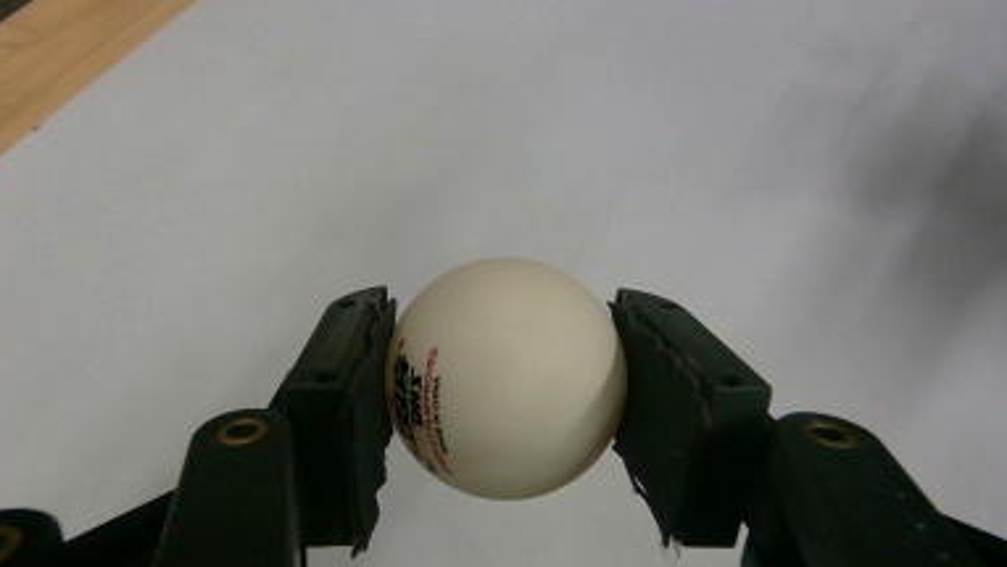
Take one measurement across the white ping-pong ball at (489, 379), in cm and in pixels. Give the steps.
Actual size ≈ 3.2 cm
Edges: (394, 379), (626, 379)
Size in the image = 626 − 394 = 232 px
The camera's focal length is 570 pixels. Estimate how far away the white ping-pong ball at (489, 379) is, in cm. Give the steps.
Distance = focal length × actual size ÷ size in the image = 570 × 3.2 ÷ 232 = 7.9 cm
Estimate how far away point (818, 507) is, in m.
0.052
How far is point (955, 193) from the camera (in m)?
0.287
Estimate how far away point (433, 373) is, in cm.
7.5
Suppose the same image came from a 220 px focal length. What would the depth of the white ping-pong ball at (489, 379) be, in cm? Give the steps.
Distance = focal length × actual size ÷ size in the image = 220 × 3.2 ÷ 232 = 3.0 cm
